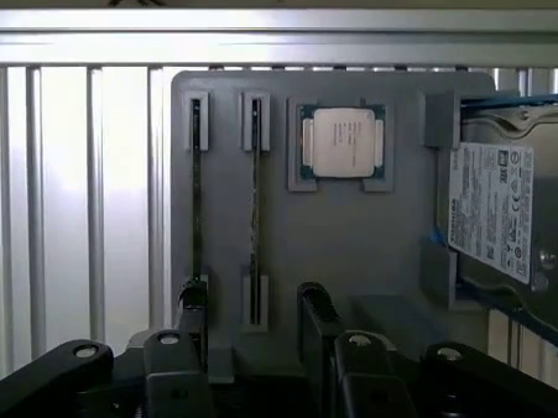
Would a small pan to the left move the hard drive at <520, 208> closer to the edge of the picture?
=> yes
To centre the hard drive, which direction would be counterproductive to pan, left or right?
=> left
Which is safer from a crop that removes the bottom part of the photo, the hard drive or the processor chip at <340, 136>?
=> the processor chip
